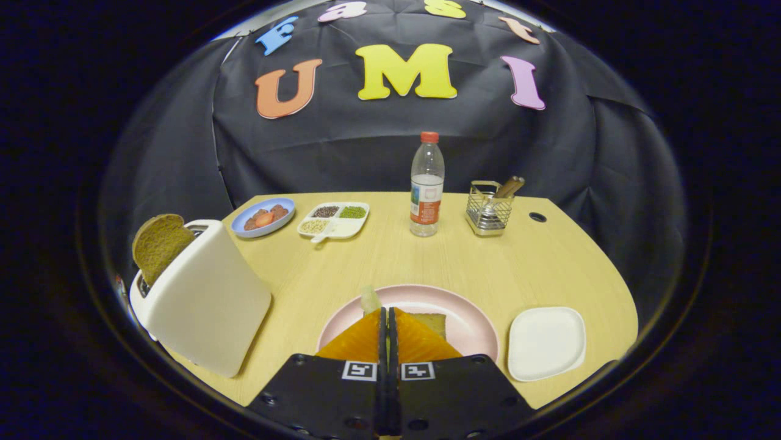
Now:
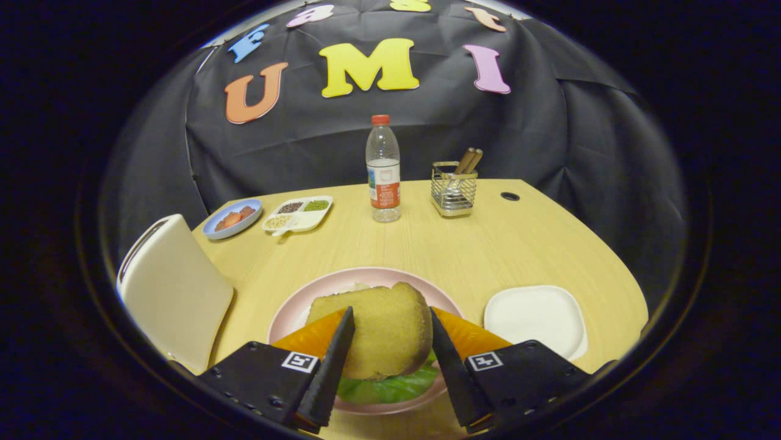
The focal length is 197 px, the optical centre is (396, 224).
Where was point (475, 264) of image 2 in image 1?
[504, 284]
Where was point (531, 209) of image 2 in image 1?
[556, 232]
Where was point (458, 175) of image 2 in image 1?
[497, 198]
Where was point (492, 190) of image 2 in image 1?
[522, 209]
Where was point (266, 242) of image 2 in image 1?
[303, 247]
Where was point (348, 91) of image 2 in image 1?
[385, 95]
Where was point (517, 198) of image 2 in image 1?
[544, 219]
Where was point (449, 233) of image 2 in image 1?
[482, 252]
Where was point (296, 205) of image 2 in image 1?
[332, 210]
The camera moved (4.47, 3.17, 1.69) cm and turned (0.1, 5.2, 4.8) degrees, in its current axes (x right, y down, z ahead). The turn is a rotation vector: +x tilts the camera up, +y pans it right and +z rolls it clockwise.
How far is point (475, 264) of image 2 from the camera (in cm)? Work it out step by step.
Same point in image 1: (504, 284)
Lens distortion: too large to triangulate
Depth ≈ 29.3 cm
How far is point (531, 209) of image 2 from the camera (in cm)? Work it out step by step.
Same point in image 1: (556, 232)
Lens distortion: too large to triangulate
Depth ≈ 42.6 cm
